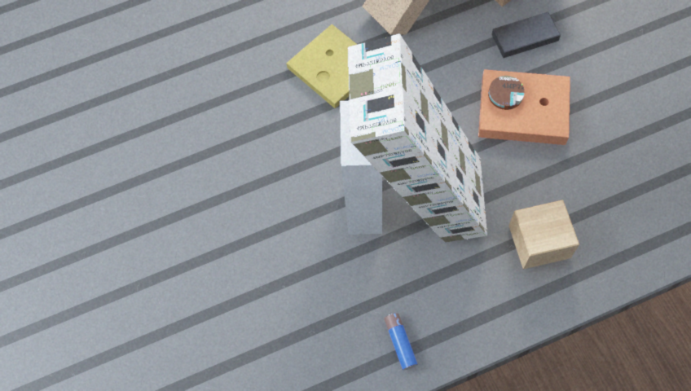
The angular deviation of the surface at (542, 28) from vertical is 90°.
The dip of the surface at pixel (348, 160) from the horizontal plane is 0°.
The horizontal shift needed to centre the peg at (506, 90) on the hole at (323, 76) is 0.19 m.
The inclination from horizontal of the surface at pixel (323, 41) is 0°.
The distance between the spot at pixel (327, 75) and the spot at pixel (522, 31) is 0.21 m.
